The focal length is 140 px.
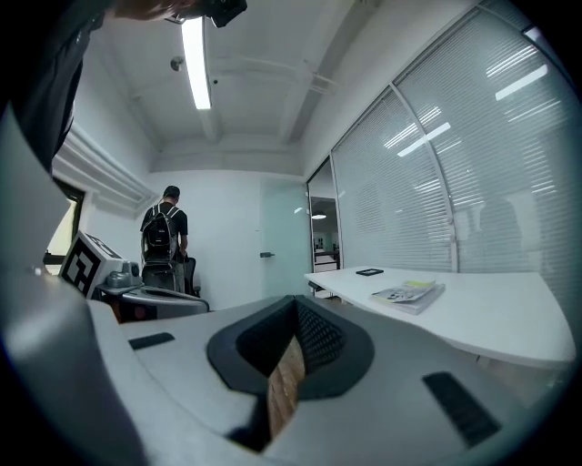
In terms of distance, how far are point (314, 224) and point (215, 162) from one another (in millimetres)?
2064

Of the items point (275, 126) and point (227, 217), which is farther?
point (275, 126)

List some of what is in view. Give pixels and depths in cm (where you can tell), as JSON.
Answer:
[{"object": "book", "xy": [410, 293], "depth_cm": 36.9}, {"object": "backpack", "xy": [164, 232]}]

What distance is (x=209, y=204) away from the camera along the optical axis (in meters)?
1.911

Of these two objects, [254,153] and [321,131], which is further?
[254,153]

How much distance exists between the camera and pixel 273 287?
198.3 centimetres

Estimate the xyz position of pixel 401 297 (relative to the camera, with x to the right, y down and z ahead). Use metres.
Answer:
(0.365, 0.227, 0.365)

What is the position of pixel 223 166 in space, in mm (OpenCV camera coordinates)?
(-1191, -1088, 2065)

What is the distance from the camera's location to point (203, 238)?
5.936 feet

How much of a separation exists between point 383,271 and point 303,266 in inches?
58.28

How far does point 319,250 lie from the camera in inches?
95.82

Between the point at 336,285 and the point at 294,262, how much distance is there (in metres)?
1.534

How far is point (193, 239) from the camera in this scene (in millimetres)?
1763

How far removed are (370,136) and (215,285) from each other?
100.90 inches

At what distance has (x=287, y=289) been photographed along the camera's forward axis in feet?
6.690

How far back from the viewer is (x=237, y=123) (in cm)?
201.2

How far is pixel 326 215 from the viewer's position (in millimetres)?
2564

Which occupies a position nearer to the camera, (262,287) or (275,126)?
(262,287)
